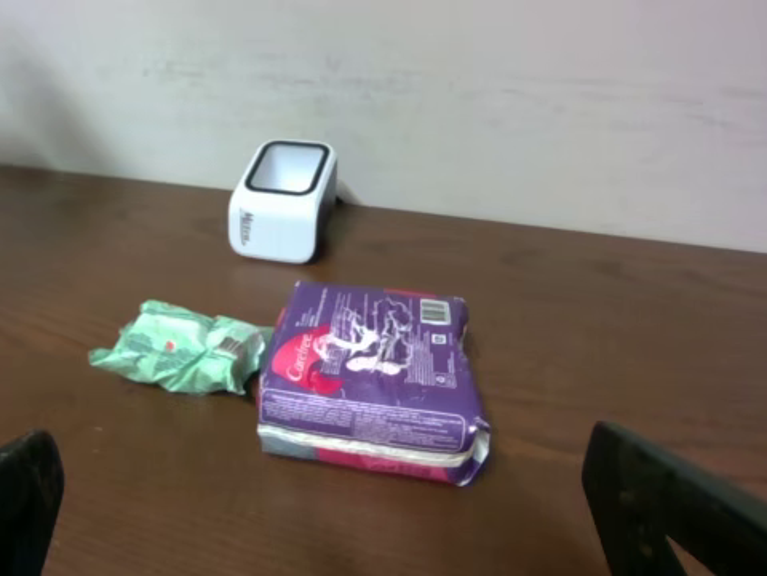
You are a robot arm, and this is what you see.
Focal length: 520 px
To reach the barcode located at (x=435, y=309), the green packet would have to move horizontally in the image, toward the right.
The photo shows the green packet, relative to the purple package, on the left.
compared to the white scanner, the barcode is more to the right in this shot.
the white scanner is the destination; in depth from the camera, the purple package goes farther
In this shot, the vertical image direction of the white scanner with respect to the green packet is up.
Toward the white scanner, the purple package must move in the image in this vertical direction: up.
